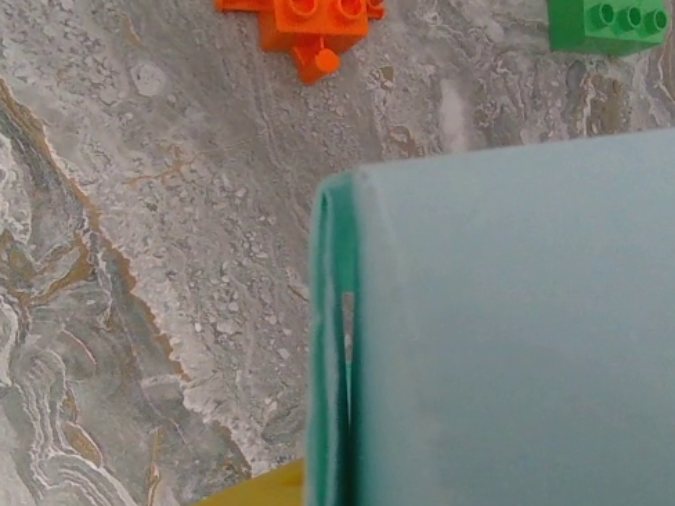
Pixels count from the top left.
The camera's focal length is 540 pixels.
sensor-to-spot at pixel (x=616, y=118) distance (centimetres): 25.5
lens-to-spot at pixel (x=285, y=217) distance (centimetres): 19.1
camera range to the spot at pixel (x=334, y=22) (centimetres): 17.6
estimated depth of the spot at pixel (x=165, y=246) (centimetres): 17.5
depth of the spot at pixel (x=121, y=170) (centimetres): 16.9
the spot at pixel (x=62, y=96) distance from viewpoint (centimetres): 16.3
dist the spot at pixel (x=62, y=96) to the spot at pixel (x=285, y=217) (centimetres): 7.7
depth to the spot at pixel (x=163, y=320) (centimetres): 17.4
